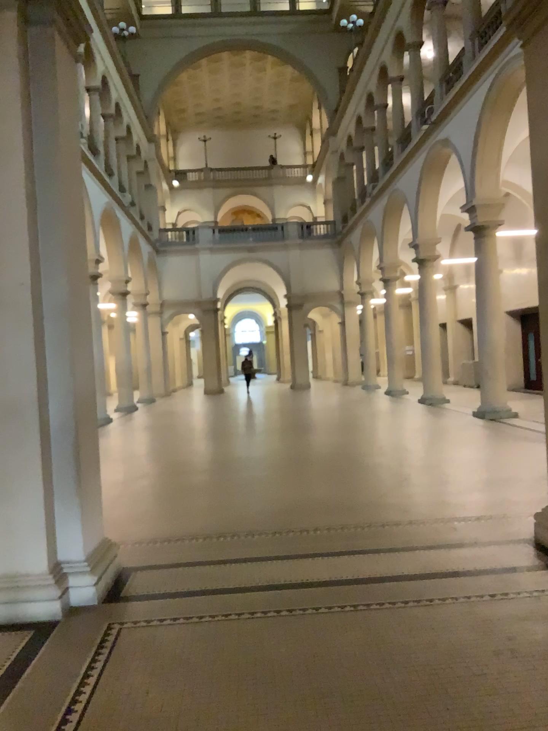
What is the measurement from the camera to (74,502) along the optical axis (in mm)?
4246

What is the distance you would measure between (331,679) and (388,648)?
16.9 inches

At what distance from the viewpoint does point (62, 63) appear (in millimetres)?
4250

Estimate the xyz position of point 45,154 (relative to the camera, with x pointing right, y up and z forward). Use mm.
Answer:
(-1510, 1351, 4066)

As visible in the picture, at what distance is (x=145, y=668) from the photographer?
314 cm

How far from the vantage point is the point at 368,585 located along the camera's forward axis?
4.08m

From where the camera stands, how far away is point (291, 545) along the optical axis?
16.4 ft

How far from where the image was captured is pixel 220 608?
382cm

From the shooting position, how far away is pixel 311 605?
380 cm

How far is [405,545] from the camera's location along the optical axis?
489 cm

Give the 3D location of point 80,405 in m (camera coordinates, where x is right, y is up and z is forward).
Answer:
(-1.34, -0.33, 4.24)

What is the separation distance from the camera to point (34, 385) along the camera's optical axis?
4.02 metres

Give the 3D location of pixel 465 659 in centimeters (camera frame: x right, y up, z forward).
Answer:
(97, -152, 307)

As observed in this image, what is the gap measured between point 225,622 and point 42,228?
276cm

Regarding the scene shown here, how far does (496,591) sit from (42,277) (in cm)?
358

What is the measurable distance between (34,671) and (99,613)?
0.69 metres
